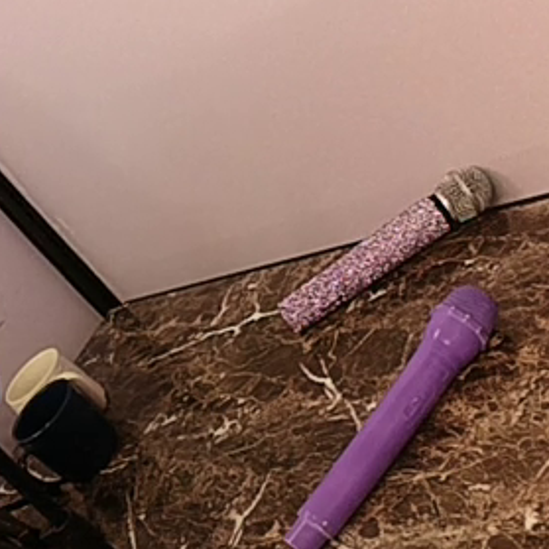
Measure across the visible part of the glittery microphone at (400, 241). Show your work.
Actual size ~ 24.0 cm
Endpoints: (289, 326), (487, 176)
Size in pixels = sqrt((487 - 289)**2 + (326 - 176)**2) = 248 px
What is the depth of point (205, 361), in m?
0.745
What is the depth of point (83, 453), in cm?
69.6
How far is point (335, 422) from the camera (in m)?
0.538
